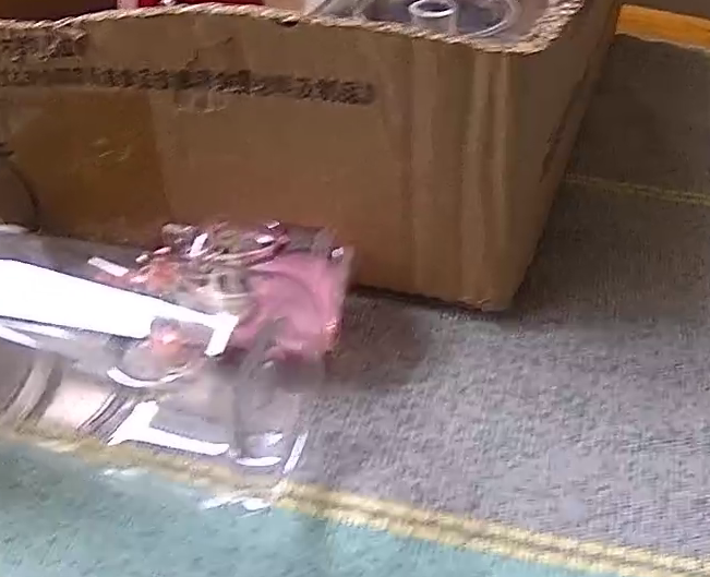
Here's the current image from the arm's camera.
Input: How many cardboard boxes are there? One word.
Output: One
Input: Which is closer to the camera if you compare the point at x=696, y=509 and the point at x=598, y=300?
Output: point at x=696, y=509
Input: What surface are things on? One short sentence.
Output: They are on a grey and green fabric surface, like a carpet or mat, with yellowish lines.
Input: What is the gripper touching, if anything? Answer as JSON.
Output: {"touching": "pink plastic-looking item"}
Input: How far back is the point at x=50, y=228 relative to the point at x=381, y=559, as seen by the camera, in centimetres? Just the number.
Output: 8.9
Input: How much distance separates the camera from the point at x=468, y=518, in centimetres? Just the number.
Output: 16.5
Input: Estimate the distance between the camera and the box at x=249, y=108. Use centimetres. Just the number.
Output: 19.7
